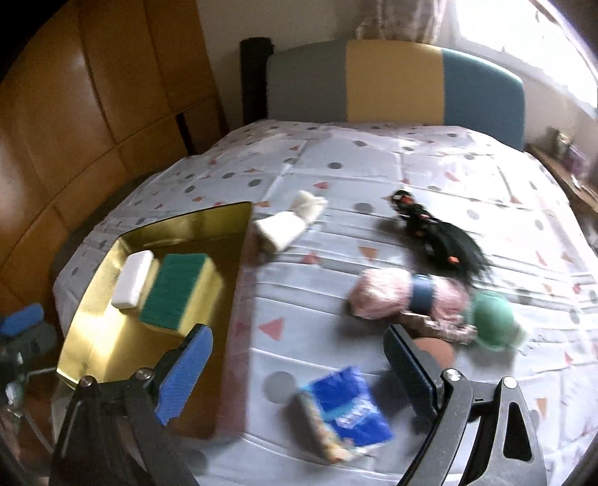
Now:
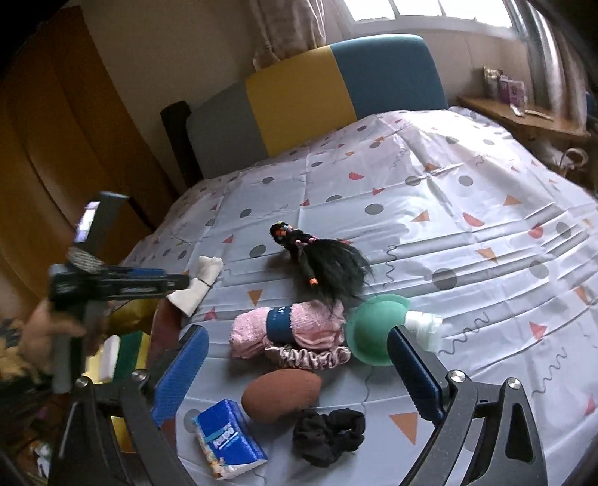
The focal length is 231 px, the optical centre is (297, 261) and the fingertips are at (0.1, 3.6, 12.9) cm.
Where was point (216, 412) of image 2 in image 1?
[342, 381]
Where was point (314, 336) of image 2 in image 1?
[449, 311]
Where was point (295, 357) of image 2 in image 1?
[440, 328]
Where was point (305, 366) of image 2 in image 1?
[447, 339]
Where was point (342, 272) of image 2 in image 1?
[476, 261]
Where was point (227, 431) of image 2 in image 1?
[359, 405]
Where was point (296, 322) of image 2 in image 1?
[439, 293]
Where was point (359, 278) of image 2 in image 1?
[479, 271]
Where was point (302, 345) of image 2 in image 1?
[437, 317]
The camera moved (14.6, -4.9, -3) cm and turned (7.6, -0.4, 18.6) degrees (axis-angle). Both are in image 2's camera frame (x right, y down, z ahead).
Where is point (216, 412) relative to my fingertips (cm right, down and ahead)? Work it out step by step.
Same point in image 1: (342, 381)
Lens distortion: too large to triangulate
Depth ~ 17.6 cm
Right of the camera ~ -7.7 cm
Down from the camera ~ 14.5 cm
From the fingertips = (right, down, depth) - fingertips = (-7.7, 14.5, 17.6) - (0.1, 3.6, 12.9) = (-7.8, 10.9, 4.7) cm
Would the fingertips close on that exact spot? no
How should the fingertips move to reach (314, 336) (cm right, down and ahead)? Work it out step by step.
Same point in image 1: (449, 311)
Lens distortion: too large to triangulate
Depth ~ 20.9 cm
Right of the camera ~ 1.6 cm
Down from the camera ~ 7.1 cm
From the fingertips = (right, down, depth) - fingertips = (1.6, 7.1, 20.9) - (0.1, 3.6, 12.9) = (1.5, 3.5, 8.0) cm
Would the fingertips close on that exact spot? no
